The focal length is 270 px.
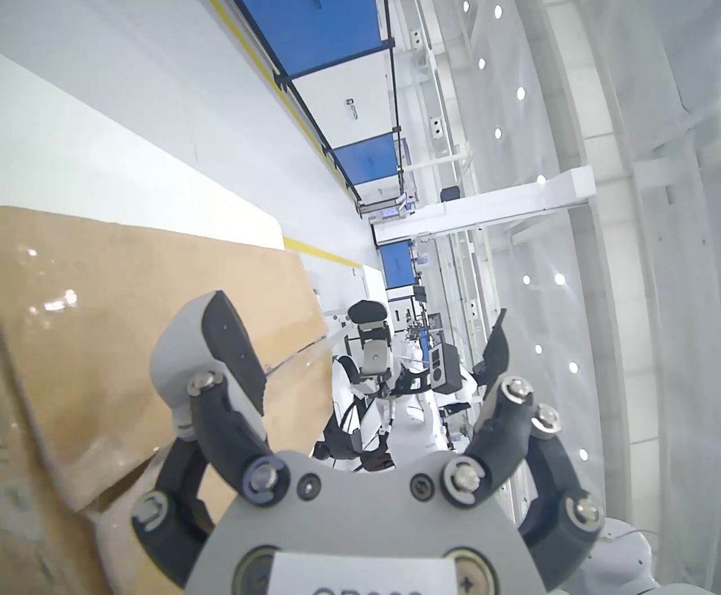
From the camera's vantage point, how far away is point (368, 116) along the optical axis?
336.0cm

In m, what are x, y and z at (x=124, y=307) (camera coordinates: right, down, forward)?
(-0.119, 0.005, 0.127)

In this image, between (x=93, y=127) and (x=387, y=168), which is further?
(x=387, y=168)

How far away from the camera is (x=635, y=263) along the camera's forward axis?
402.4 cm

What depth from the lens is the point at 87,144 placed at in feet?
0.870

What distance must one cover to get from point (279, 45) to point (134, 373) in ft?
10.122

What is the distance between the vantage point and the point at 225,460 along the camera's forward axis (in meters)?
0.062

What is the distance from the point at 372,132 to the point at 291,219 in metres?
2.182

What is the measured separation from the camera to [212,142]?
146.2cm

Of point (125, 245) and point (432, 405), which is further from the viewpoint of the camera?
point (432, 405)

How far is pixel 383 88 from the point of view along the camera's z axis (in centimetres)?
291.2

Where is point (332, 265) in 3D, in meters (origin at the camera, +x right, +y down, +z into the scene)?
(-0.443, -0.406, 3.415)

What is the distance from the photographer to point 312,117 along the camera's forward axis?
3184 mm

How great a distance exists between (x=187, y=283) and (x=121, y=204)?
0.232 metres

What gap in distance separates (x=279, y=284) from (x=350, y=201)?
17.252 feet

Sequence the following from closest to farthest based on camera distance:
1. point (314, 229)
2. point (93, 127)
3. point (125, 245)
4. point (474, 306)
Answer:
point (125, 245) → point (93, 127) → point (314, 229) → point (474, 306)

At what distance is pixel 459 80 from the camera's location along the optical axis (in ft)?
19.714

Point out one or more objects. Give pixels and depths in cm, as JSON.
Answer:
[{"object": "box", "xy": [100, 315], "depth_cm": 11.5}]
